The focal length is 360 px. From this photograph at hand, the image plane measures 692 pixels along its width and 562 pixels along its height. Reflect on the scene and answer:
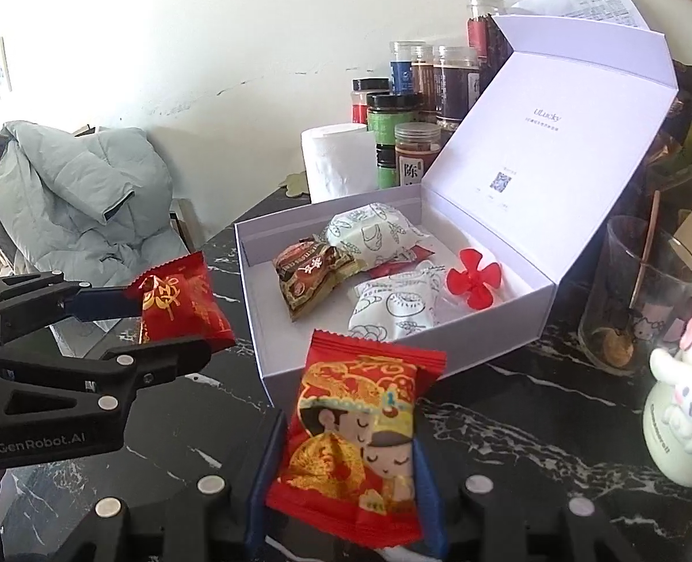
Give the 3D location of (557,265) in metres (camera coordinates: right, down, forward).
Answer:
(0.165, -0.017, 0.243)

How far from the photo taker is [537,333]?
0.265 meters

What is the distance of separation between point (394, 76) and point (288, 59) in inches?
9.14

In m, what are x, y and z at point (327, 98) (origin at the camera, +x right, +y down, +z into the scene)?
(-0.034, -0.345, 0.603)

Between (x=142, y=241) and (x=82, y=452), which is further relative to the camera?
(x=142, y=241)

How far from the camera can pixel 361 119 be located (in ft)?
1.764

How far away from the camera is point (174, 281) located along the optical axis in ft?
0.572

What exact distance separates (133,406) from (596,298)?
15.40 inches

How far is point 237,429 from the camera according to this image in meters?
0.229

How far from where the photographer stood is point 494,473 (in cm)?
18.3

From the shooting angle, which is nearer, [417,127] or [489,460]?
[489,460]

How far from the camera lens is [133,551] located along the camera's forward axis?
5.0cm

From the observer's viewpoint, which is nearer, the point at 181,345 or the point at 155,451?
the point at 181,345

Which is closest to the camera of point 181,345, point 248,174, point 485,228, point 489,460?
point 181,345

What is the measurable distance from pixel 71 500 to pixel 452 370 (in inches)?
12.70

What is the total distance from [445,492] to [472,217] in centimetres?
30.4

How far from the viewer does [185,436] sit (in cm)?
22.5

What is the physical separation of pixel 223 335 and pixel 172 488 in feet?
0.423

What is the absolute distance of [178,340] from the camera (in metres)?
0.145

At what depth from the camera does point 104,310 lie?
0.164 m

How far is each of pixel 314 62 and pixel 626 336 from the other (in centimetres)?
63.4

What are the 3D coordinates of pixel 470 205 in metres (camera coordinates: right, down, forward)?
(0.123, -0.078, 0.335)

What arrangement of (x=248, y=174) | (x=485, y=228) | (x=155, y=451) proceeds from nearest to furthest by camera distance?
(x=155, y=451) → (x=485, y=228) → (x=248, y=174)
